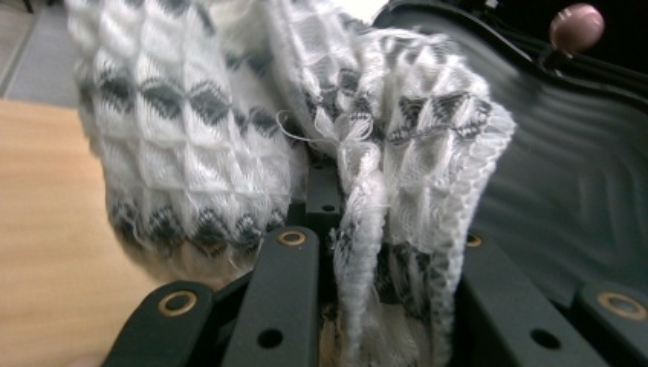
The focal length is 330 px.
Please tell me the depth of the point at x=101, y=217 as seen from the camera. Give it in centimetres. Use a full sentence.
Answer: The point at x=101, y=217 has a depth from the camera of 24.0 cm.
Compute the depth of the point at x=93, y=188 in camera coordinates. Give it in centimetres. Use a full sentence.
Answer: In this image, the depth of the point at x=93, y=188 is roughly 26.0 cm.
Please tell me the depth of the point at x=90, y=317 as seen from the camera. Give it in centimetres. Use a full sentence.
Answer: The camera sees the point at x=90, y=317 at a depth of 18.1 cm.
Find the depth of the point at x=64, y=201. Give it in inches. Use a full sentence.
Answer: The distance from the camera to the point at x=64, y=201 is 9.4 in.
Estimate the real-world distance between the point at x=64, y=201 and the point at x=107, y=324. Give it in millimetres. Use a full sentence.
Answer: The Euclidean distance from the point at x=64, y=201 to the point at x=107, y=324 measures 111 mm.
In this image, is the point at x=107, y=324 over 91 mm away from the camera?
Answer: Yes
